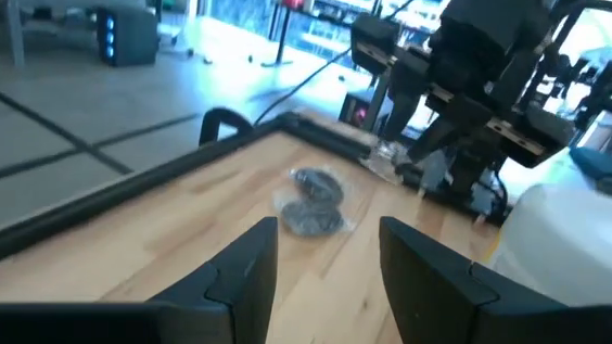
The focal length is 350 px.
Q: So how far away from us is the point at 257,47 in this picture?
A: 16.6 ft
Q: Is the point at 85,15 in front of the point at 346,182, as seen from the camera? True or false?
A: false
Q: Say which is more distant from the camera: the point at 584,107 or the point at 169,78.
A: the point at 169,78
